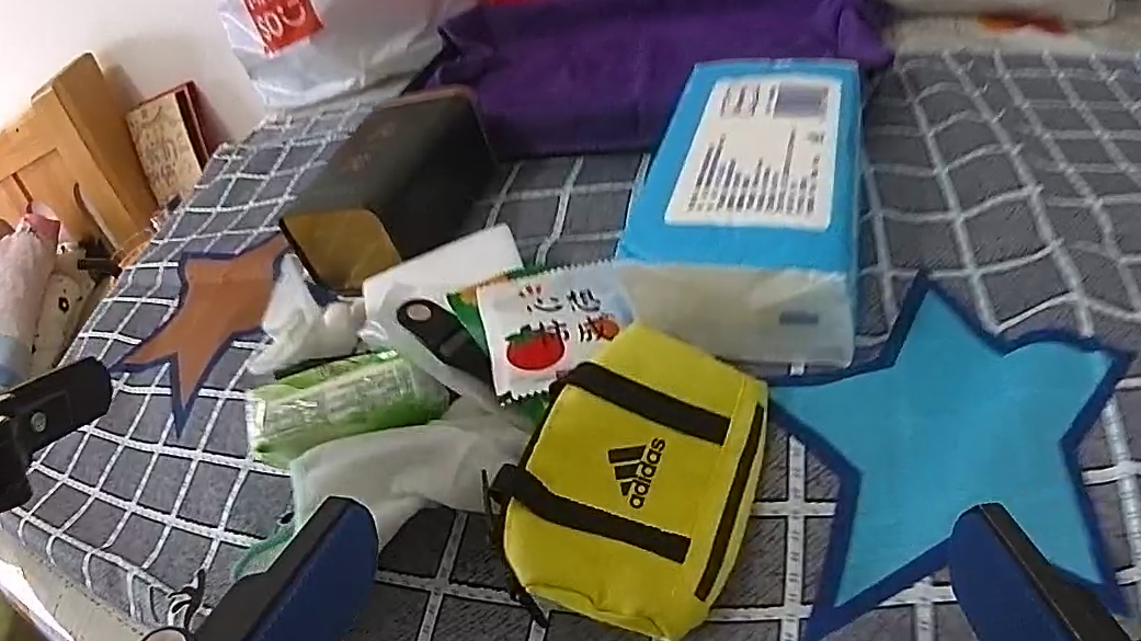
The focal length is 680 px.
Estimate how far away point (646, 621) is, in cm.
18.9
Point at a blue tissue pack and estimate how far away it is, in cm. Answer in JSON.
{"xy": [738, 245], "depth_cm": 24.7}
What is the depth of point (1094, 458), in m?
0.210
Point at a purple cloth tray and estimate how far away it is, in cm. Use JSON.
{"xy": [585, 72], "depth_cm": 48.8}
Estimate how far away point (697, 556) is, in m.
0.209
